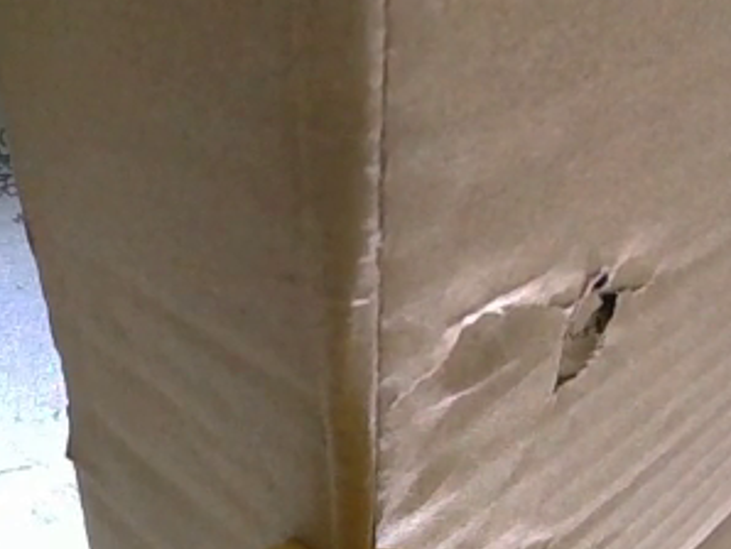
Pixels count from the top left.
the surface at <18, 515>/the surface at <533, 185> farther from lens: the surface at <18, 515>
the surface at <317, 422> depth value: 9 cm
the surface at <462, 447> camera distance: 10 cm
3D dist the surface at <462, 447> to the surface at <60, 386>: 7 cm
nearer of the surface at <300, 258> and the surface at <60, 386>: the surface at <300, 258>
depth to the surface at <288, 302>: 8 cm
